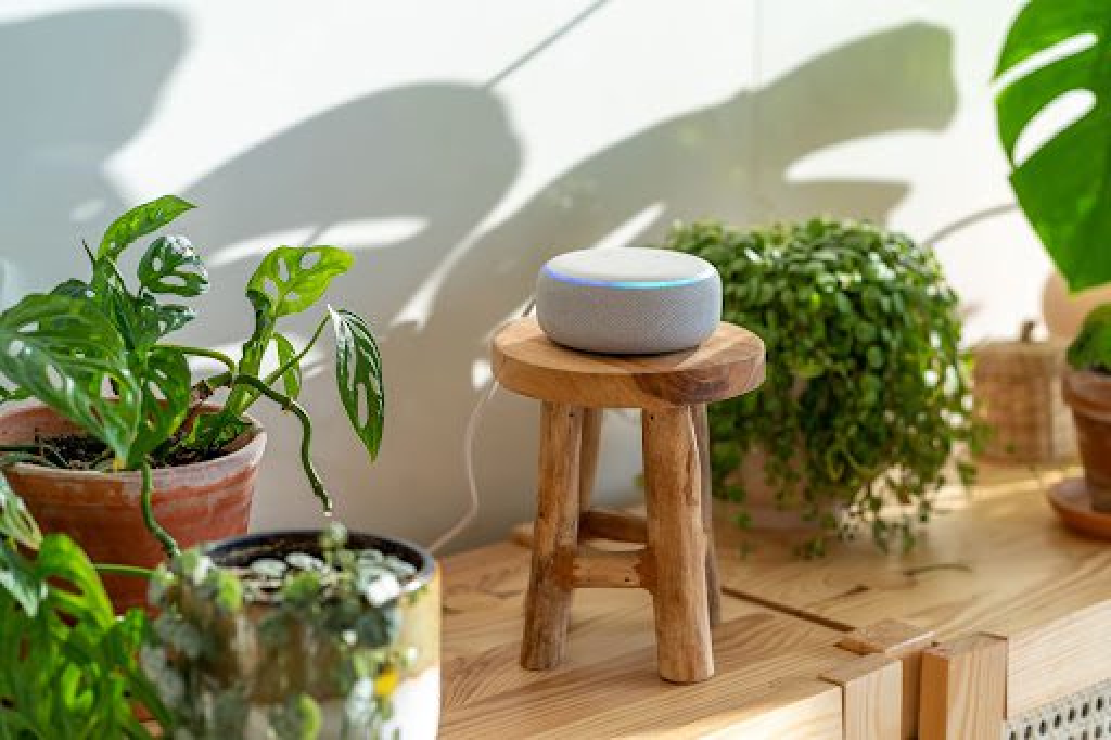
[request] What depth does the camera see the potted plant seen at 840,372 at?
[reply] 1.67 m
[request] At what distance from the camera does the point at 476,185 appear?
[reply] 1.70 m
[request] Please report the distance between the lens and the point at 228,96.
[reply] 1.58 m
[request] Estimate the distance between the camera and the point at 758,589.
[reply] 1.66 m
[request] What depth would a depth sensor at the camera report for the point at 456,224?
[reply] 1.70 m
